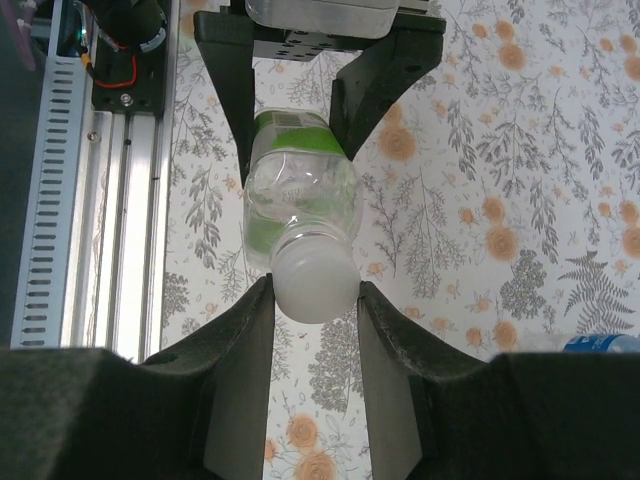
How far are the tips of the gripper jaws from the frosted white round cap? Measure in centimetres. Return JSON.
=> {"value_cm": 1.3}
